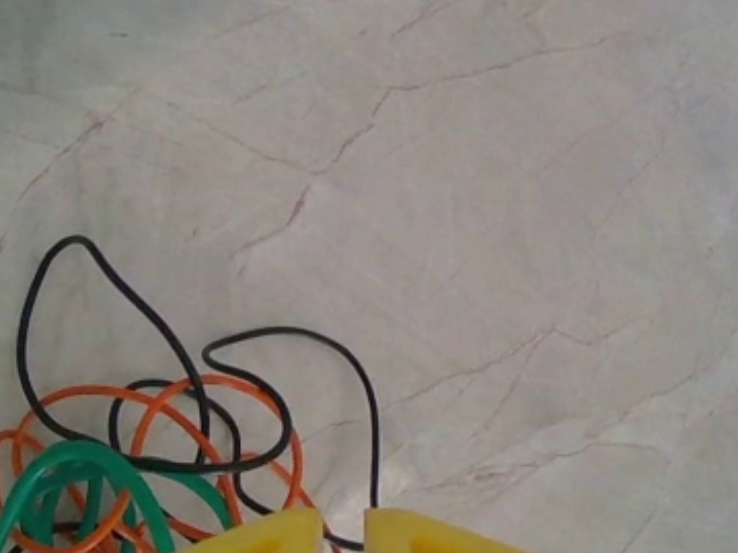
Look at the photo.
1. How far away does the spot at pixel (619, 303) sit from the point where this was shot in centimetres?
26.0 centimeters
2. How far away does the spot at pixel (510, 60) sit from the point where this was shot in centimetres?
24.9 centimeters
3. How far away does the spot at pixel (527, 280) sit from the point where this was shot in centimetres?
24.3 centimeters
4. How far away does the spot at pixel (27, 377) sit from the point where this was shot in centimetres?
17.1 centimeters
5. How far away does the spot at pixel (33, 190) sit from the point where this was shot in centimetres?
17.7 centimeters
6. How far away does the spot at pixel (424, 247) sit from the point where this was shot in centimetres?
22.6 centimeters
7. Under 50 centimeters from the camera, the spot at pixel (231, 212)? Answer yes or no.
yes
